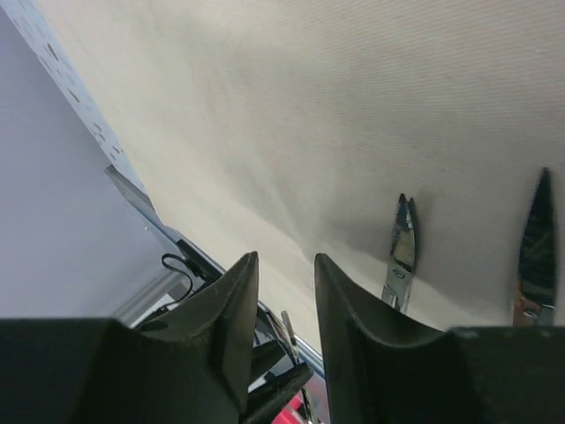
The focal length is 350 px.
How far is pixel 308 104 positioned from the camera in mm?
107

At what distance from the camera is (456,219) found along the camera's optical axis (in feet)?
0.312

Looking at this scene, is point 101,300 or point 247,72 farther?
point 101,300

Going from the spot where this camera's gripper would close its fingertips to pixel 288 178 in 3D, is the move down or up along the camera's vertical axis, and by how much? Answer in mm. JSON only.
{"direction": "up", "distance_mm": 34}

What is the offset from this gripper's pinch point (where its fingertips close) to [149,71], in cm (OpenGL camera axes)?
(-7.0, 9.3, -2.7)

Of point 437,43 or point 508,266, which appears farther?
point 508,266

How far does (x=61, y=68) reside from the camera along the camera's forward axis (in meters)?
0.319

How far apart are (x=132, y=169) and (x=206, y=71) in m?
0.309

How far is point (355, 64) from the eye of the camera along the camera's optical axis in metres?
0.085

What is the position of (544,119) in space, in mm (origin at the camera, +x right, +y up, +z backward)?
(47, 18, -63)

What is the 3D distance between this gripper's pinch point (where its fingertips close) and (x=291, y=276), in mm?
91

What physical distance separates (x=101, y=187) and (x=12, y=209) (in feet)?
0.404

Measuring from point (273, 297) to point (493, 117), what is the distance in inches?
10.88

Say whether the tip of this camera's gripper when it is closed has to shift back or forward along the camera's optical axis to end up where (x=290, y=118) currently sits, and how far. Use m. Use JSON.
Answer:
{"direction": "back", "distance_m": 0.031}

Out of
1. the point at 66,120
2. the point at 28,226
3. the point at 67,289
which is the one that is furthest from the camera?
the point at 67,289

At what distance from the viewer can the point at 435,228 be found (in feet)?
0.340

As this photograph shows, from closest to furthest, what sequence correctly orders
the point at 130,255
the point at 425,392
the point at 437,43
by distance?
1. the point at 425,392
2. the point at 437,43
3. the point at 130,255

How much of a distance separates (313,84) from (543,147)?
0.059 metres

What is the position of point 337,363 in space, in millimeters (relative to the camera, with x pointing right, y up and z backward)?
(10, -31, -73)

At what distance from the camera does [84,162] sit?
1.732 ft

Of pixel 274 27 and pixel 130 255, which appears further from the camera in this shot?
pixel 130 255

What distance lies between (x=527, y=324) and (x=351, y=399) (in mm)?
43

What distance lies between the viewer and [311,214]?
15.6cm

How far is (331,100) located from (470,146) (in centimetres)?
4.0

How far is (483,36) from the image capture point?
0.061 meters

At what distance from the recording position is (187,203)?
31.3 cm

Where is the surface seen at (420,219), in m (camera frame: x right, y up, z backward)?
(0.040, -0.001, -0.106)
